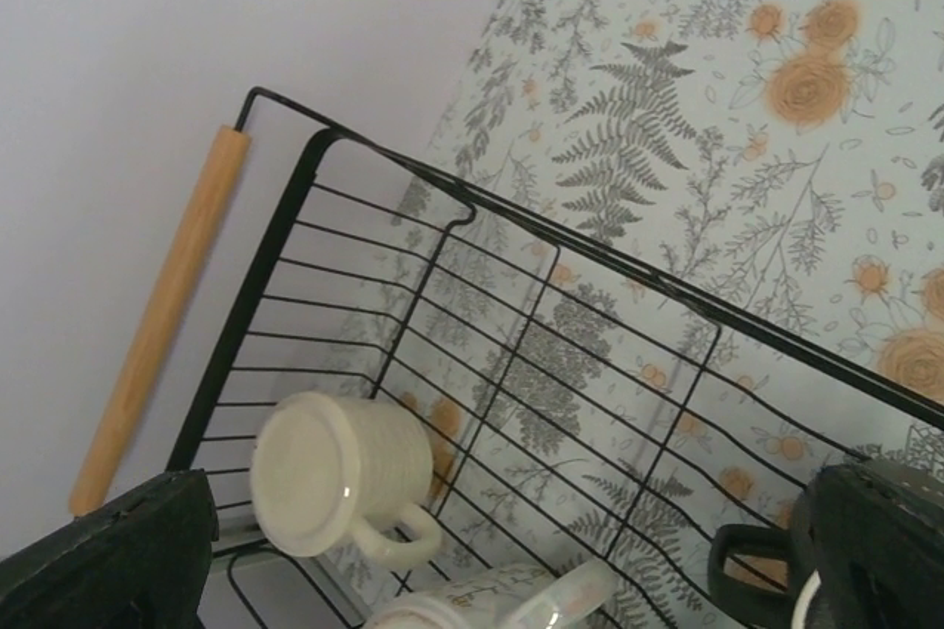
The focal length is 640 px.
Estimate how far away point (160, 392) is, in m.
0.456
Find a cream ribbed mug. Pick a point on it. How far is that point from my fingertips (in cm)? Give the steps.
Where the fingertips would meet: pixel (509, 503), depth ≈ 9.5 cm
Cream ribbed mug: pixel (344, 459), depth ≈ 38.9 cm
Ahead = object depth - fingertip depth = 38.9 - 9.5 = 29.4 cm
Right of the fingertips ≈ -9.5 cm
Down from the fingertips ≈ 8.0 cm
Distance = √(ahead² + right² + down²) = √(29.4² + (-9.5)² + 8.0²) = 31.9 cm
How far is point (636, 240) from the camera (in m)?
0.426
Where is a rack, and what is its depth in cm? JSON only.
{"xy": [426, 299], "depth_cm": 50.0}
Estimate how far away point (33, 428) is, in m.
0.402
